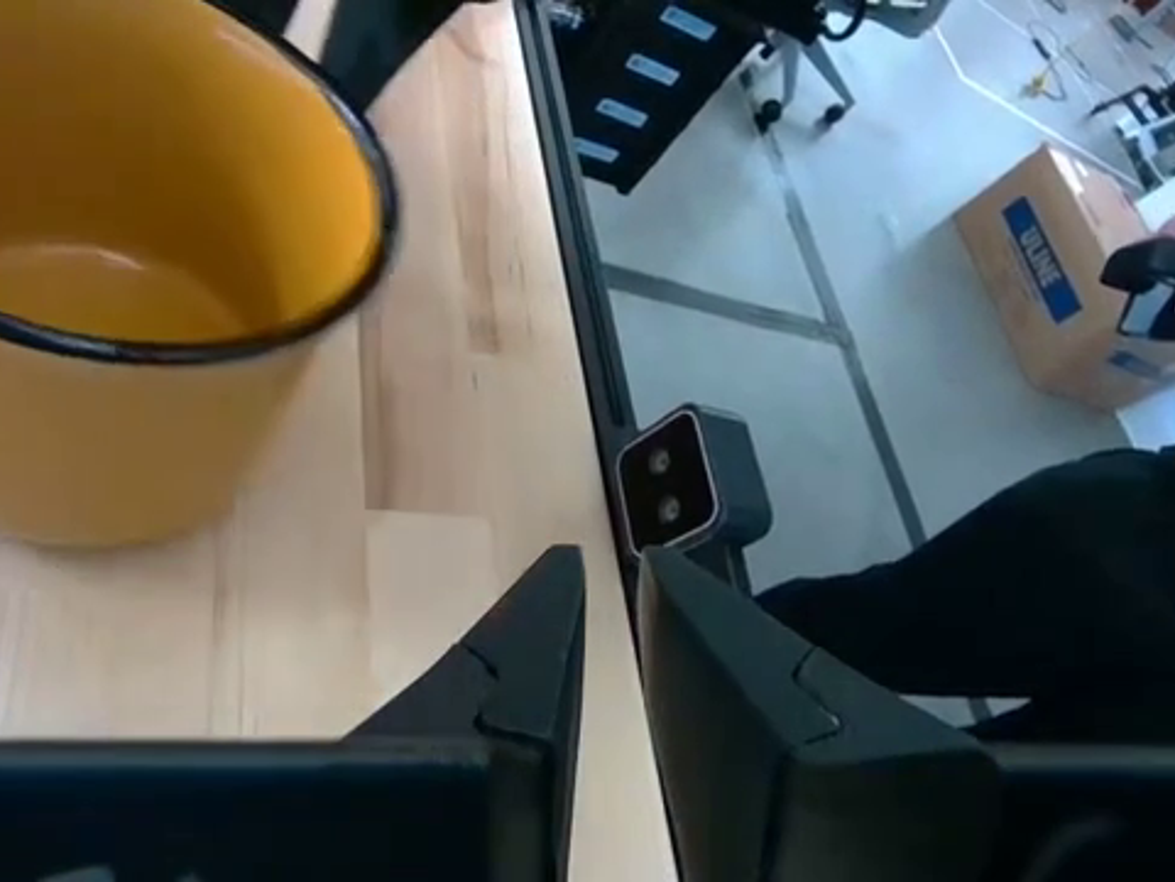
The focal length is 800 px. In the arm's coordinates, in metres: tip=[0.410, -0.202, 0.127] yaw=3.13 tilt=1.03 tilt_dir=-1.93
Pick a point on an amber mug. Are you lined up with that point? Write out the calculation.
Amber mug: at (82, 175)
Spot straight below the gripper: (335, 773)
Gap right in the image ≈ -0.103 m
Gap up in the image ≈ 0.132 m
Image right, in the arm's axes = (cos(yaw), sin(yaw)) = (cos(3.13), sin(3.13)) = (-1.000, 0.012)
Image up, in the arm's axes = (-sin(yaw), cos(yaw)) = (-0.012, -1.000)
Move = gap right * image right + gap up * image up = -0.103 * (-1.000, 0.012) + 0.132 * (-0.012, -1.000) = (0.101, -0.133) m
Target = tip + move = (0.410, -0.202) + (0.101, -0.133) = (0.511, -0.335) m
Distance to move = sqrt(0.101^2 + (-0.133)^2) = 0.167 m
Lined up (within 0.02 m)? 0.167 >= 0.02, so no
